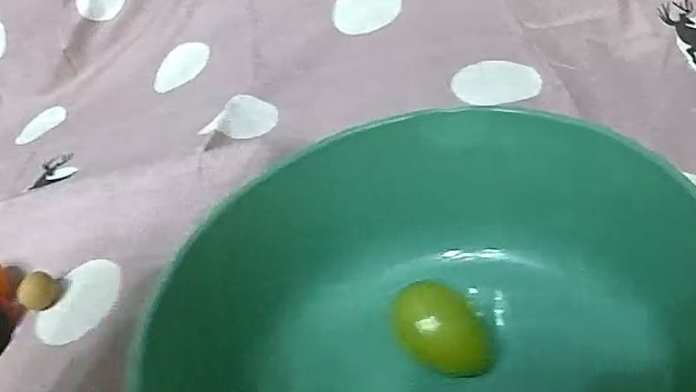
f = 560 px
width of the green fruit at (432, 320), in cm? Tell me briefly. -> Measured across, the green fruit at (432, 320) comes to 3.0 cm.
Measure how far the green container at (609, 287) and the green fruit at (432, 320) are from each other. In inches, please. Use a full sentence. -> A straight line from the green container at (609, 287) to the green fruit at (432, 320) would be 3.2 in long.
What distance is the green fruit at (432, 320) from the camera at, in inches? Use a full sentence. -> The green fruit at (432, 320) is at a depth of 8.4 in.
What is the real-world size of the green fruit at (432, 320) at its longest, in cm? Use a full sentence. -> Taking its longest dimension, the green fruit at (432, 320) measures about 4.5 cm.
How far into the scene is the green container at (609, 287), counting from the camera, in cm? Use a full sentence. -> From where the picture was taken, the green container at (609, 287) is about 20.5 cm away.
